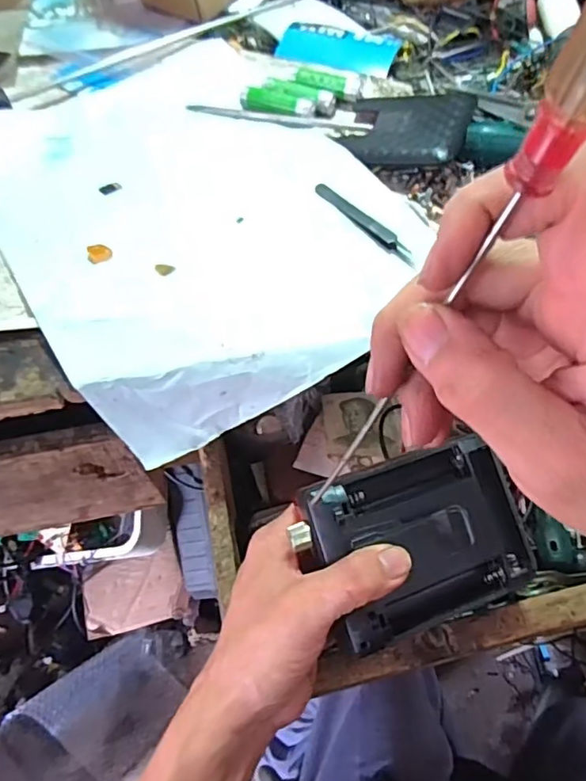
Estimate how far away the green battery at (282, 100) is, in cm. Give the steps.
Endpoints: (240, 99), (314, 106)
Physical size ≈ 6.3 cm
Size in the image = √((314 − 240)² + (106 − 99)²) = 74 px
Focal length ≈ 560 px
Depth = focal length × physical size / size in the image = 560 × 6.3 / 74 = 47.7 cm
